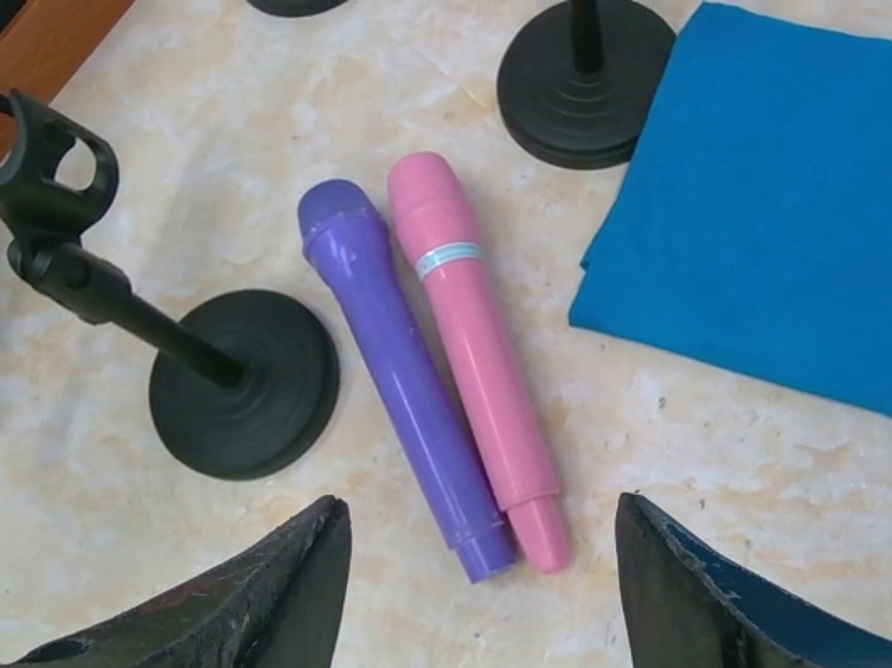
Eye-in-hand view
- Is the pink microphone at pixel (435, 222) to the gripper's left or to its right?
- left
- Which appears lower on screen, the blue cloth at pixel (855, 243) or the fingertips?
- the fingertips
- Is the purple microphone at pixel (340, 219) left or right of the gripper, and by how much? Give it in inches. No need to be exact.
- left by 3 inches
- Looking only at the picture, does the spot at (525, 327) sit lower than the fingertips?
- no
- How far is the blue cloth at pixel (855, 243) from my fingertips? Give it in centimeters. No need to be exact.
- 31 centimeters
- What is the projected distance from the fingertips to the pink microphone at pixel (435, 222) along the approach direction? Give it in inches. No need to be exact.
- 10 inches
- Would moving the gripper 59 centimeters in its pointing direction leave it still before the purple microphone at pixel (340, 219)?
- no
